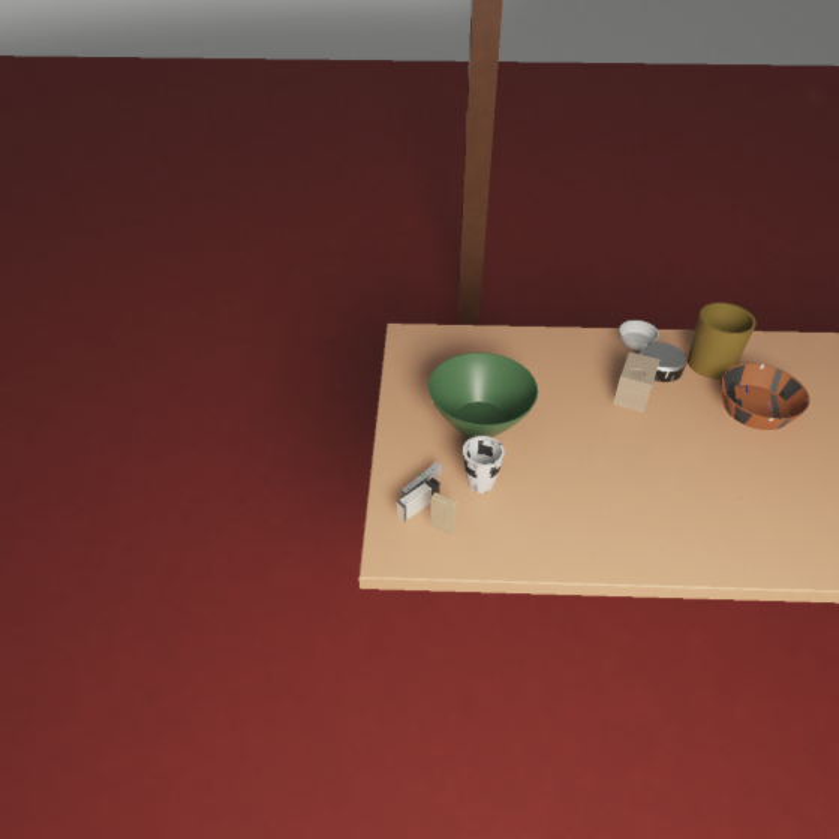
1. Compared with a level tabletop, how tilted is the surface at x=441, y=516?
90°.
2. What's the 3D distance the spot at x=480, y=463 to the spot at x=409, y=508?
14.5 centimetres.
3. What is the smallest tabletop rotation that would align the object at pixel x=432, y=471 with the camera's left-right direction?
47°.
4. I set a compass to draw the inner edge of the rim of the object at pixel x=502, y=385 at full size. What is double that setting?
17.9 centimetres.
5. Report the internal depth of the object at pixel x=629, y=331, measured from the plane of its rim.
2.2 centimetres.
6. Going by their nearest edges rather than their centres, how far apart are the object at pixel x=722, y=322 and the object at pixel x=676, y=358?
1.5 centimetres.
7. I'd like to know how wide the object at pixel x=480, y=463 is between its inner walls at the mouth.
5.5 centimetres.
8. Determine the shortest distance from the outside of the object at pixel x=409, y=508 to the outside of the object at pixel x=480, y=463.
4.5 centimetres.
